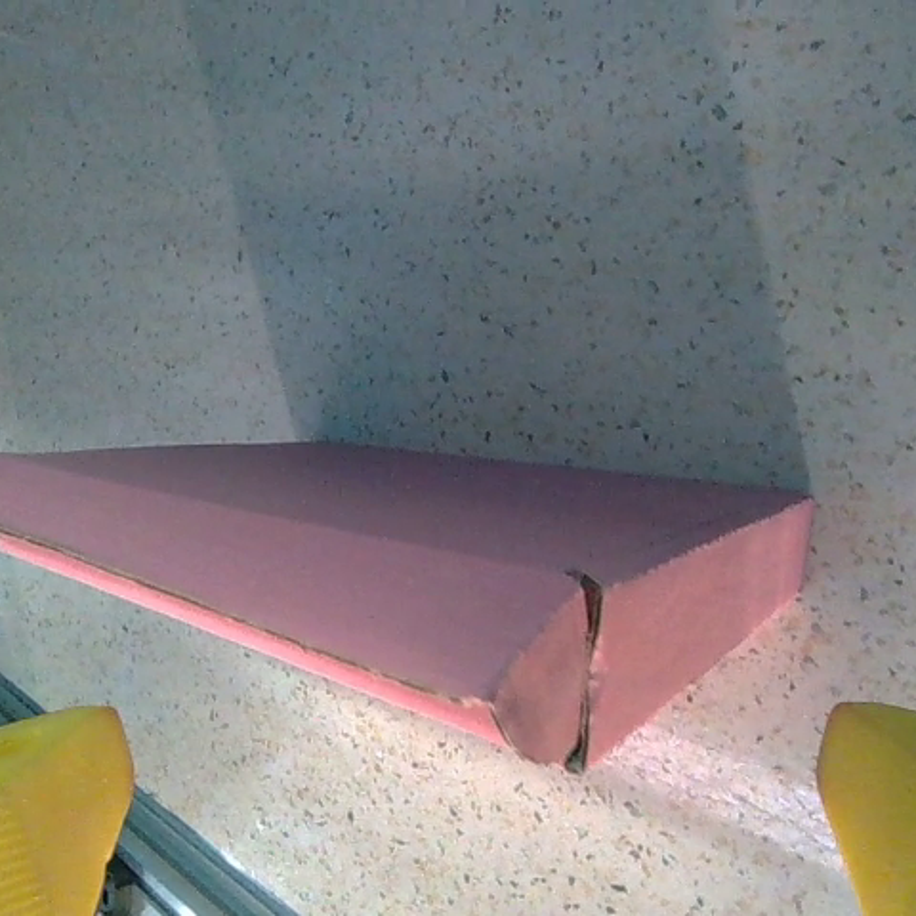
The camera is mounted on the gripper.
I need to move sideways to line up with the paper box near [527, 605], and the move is 8 mm right.
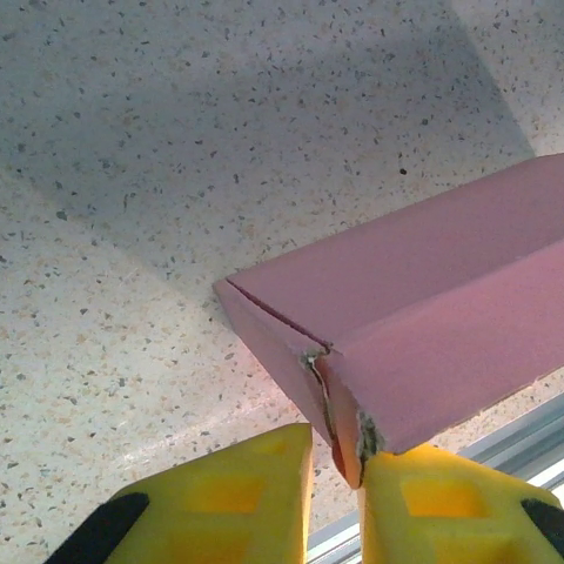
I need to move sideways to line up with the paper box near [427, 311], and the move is 20 mm right.
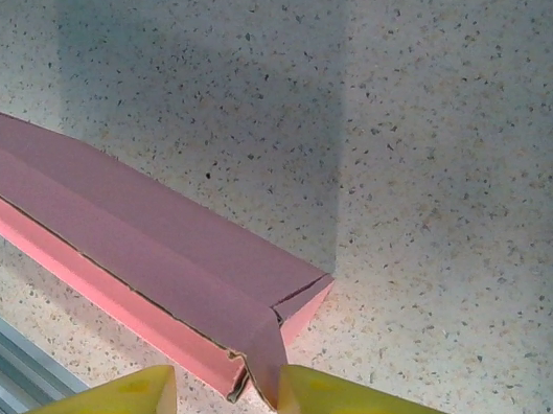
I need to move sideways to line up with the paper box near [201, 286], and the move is 6 mm left.
